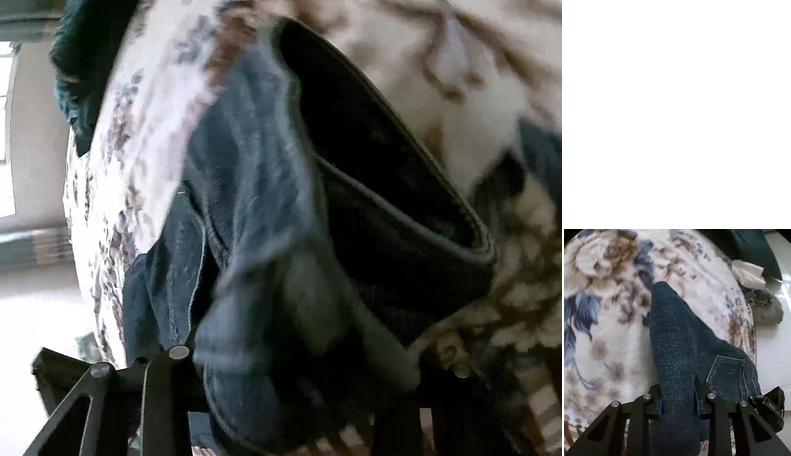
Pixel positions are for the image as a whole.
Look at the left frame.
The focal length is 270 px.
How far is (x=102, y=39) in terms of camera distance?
17.52 inches

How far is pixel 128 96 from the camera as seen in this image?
41.9cm

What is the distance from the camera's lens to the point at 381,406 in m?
0.055

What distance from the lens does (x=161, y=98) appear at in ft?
1.039

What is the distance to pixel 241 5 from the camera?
202 mm

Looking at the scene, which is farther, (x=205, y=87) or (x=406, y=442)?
(x=205, y=87)

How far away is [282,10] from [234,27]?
6.5 cm

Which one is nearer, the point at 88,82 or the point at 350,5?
the point at 350,5

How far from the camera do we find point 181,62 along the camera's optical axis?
27.8 cm

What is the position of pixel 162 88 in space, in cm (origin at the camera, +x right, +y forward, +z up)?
(-16.1, 31.3, 19.3)

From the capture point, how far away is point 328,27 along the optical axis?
0.144m

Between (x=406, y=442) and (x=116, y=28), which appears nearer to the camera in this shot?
(x=406, y=442)

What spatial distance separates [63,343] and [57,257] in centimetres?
78.2

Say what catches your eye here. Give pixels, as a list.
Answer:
- jeans (247, 206)

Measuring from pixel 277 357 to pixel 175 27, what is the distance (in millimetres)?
427

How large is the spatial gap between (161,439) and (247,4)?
11.99 inches

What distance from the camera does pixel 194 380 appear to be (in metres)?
0.070

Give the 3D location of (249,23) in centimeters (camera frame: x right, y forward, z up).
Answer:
(-2.9, 19.6, 18.7)
